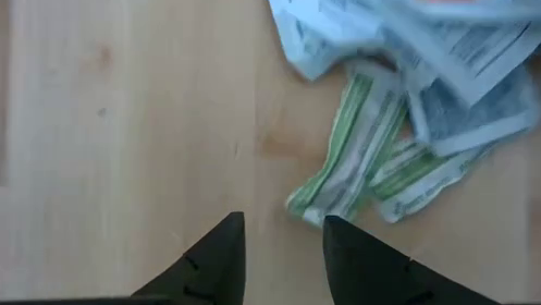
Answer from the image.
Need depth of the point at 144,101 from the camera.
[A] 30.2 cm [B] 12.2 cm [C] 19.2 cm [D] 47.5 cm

B

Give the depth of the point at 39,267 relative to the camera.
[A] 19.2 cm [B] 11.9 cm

B

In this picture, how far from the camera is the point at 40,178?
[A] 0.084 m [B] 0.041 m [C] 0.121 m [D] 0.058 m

C

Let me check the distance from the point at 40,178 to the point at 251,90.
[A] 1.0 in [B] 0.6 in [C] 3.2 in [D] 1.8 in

C

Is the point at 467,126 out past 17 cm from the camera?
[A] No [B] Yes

A

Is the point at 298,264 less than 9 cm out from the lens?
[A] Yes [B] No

B

